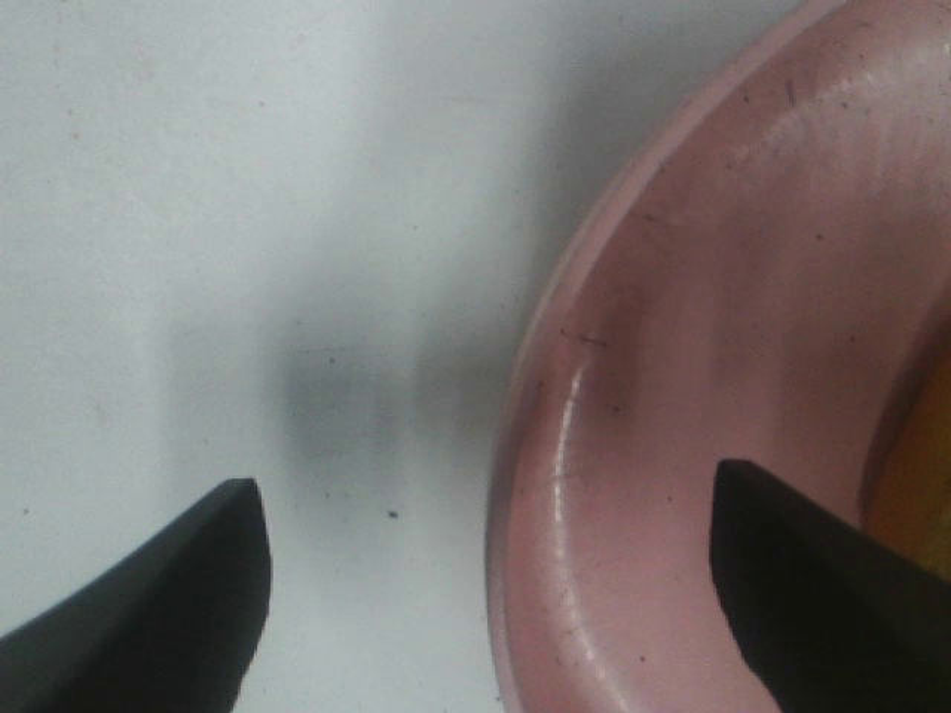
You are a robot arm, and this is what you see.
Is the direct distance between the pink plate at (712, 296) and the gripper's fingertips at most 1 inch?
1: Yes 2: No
2: No
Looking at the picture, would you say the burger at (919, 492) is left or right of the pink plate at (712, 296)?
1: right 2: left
1: right
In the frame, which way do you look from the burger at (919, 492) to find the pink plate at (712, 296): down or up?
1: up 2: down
1: up
